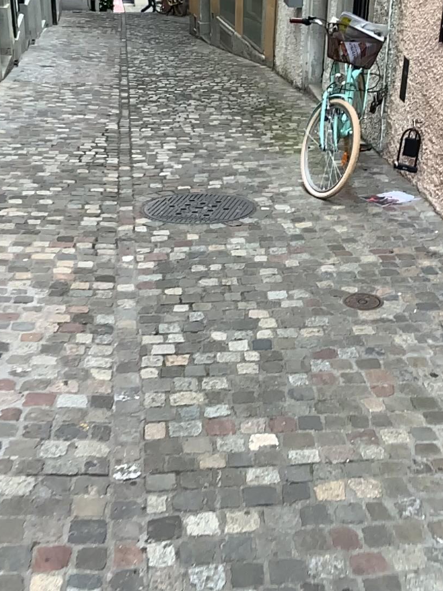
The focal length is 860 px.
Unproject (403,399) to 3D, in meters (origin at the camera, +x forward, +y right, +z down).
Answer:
(3.11, 0.66, 0.38)

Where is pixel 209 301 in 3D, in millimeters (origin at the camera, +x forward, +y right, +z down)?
(3925, -53, 30)

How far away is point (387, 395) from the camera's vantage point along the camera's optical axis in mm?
3141

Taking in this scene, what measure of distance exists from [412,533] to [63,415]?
1.26 m

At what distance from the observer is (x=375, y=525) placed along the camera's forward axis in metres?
2.44

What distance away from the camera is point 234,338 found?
3586 millimetres

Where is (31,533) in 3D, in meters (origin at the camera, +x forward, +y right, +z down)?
(2.41, -0.52, 0.65)

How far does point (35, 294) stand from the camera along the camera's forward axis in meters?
3.96

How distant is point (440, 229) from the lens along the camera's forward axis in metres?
4.71

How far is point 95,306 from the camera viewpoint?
387 cm

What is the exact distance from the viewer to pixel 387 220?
486cm

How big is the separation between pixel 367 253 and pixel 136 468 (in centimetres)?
212

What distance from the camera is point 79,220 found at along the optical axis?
488cm

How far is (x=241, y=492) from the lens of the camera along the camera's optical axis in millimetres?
2605
